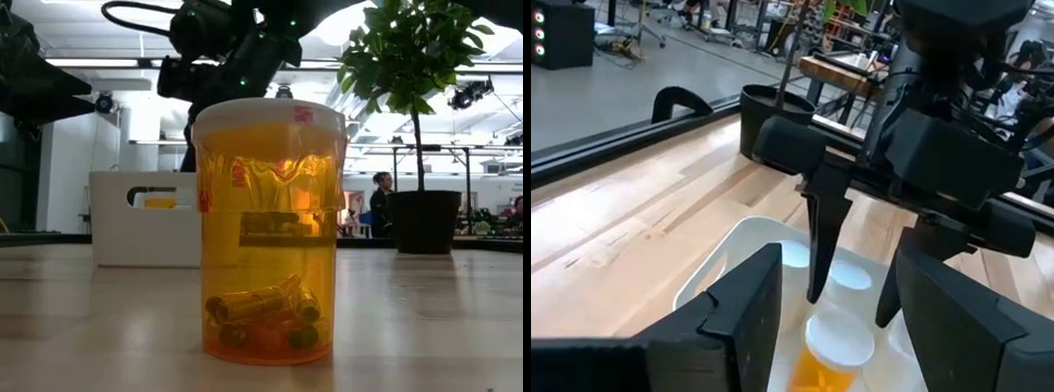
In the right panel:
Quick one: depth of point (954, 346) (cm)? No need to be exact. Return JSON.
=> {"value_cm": 7}
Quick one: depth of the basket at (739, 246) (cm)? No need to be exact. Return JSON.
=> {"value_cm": 32}
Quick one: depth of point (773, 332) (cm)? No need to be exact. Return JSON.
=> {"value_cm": 9}
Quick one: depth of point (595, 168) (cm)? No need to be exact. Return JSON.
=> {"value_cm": 47}
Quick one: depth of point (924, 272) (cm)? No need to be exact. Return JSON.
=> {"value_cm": 8}
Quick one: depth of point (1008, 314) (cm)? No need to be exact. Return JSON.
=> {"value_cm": 6}
